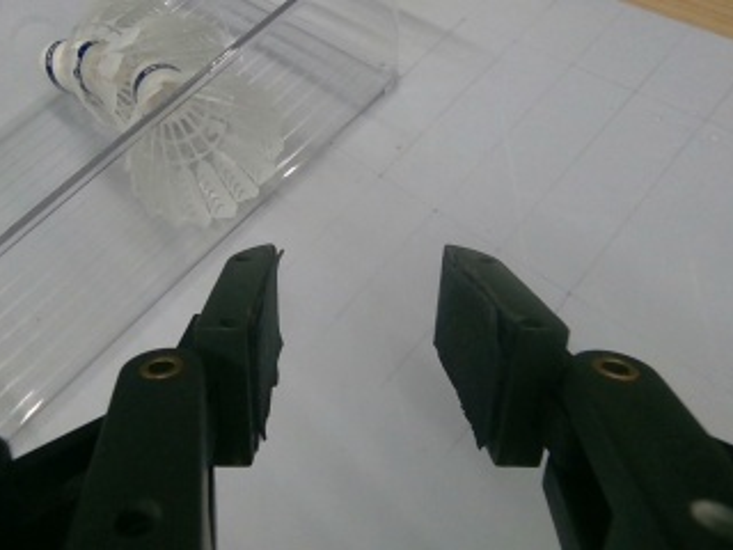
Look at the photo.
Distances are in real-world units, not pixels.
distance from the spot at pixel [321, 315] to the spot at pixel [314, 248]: 3.0 cm
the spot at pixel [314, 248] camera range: 20.6 cm
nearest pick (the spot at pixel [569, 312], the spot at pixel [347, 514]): The spot at pixel [347, 514]
